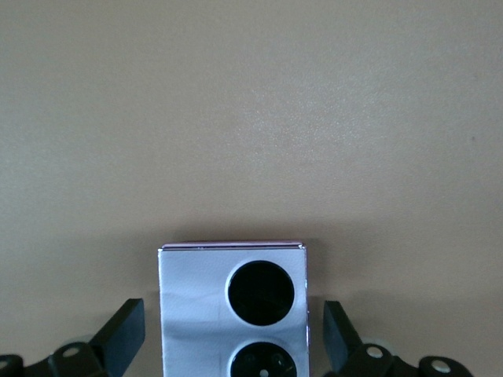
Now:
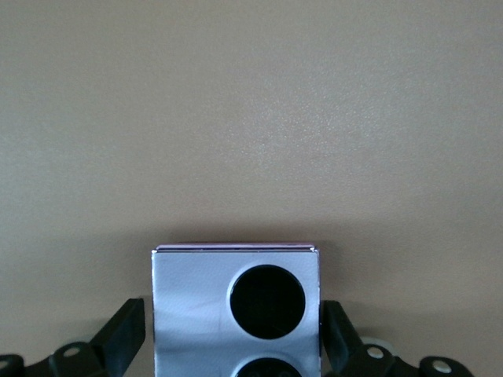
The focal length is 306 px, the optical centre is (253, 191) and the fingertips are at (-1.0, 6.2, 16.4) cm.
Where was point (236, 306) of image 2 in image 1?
[233, 297]
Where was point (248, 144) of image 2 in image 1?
[243, 152]
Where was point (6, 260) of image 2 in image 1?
[26, 259]
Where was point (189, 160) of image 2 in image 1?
[189, 167]
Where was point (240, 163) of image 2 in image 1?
[235, 170]
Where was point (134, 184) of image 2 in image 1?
[140, 190]
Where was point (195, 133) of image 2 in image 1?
[194, 143]
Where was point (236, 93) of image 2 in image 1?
[232, 106]
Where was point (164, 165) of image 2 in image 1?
[167, 172]
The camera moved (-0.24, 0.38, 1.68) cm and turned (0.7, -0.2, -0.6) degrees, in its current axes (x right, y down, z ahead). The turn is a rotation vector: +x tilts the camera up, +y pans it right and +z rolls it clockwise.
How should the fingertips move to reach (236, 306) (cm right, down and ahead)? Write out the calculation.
In image 1: (233, 297)
Lens distortion: small
With the camera's turn undone = (233, 297) rotated by (-0.7, 0.2, 0.6) degrees = (233, 301)
Parallax in y = 301 - 306 = -5 px, too small to triangulate
Depth by eye: about 13.0 cm
Right of the camera = (x - centre x) * depth / focal length = (236 - 253) * 13.0 / 306 = -0.7 cm
Down from the camera = (y - centre y) * depth / focal length = (306 - 191) * 13.0 / 306 = 4.9 cm
From the fingertips = (right, down, depth) - fingertips = (-0.7, 4.9, 13.0) - (-1.0, 6.2, 16.4) = (0.3, -1.3, -3.4) cm
If I closed now, would that point be between the fingertips? maybe
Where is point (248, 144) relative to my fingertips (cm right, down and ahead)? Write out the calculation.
In image 1: (243, 152)
Lens distortion: small
With the camera's turn undone = (243, 152) rotated by (-0.7, 0.2, 0.6) degrees = (244, 156)
Parallax in y = 156 - 144 = 12 px
Pixels from centre = 156 - 191 = -35 px
Depth = (focal length * move down - pixels from centre * move ahead) / parallax = (306 * 0.38 - (-35) * 1.68) / 12 = (116.28 - (-58.8)) / 12 = 175.08 / 12 = 14.6 cm
Right of the camera = (x - centre x) * depth / focal length = (248 - 253) * 14.6 / 306 = -0.2 cm
Down from the camera = (y - centre y) * depth / focal length = (144 - 191) * 14.6 / 306 = -2.2 cm
From the fingertips = (right, down, depth) - fingertips = (-0.2, -2.2, 14.6) - (-1.0, 6.2, 16.4) = (0.8, -8.4, -1.8) cm
If I closed now, would that point be between the fingertips? no
